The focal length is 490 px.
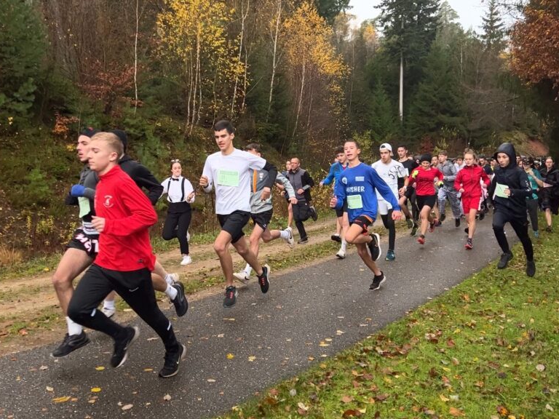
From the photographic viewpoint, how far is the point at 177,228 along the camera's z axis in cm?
983

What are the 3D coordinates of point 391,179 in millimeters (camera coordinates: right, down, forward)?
(2545, -691, 11209)

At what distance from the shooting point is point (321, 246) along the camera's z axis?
38.0ft

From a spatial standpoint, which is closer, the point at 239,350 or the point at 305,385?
the point at 305,385

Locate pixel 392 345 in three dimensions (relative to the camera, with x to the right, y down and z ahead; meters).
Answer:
(1.18, 1.42, 5.12)

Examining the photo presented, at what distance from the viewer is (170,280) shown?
18.1ft

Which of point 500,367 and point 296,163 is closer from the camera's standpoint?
point 500,367

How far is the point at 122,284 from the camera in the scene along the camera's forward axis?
12.9 feet

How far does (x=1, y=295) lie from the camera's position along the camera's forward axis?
774cm

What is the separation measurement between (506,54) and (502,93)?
3.68 m

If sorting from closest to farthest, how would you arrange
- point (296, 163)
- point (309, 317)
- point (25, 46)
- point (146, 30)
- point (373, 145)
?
point (309, 317) → point (296, 163) → point (25, 46) → point (146, 30) → point (373, 145)

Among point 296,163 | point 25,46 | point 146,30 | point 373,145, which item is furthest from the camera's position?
point 373,145

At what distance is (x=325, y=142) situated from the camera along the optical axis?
3653 cm

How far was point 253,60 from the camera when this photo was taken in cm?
2887

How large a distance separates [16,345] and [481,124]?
50.3m

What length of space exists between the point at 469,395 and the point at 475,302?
2997 mm

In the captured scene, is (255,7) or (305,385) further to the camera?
(255,7)

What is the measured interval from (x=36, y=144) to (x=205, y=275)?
12.6 meters

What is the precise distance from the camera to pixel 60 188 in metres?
17.0

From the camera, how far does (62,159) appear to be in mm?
17984

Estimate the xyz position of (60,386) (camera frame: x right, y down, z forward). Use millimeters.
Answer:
(-1862, 1509, 4051)

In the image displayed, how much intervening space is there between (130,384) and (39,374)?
0.90 meters

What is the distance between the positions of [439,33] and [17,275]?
75430mm
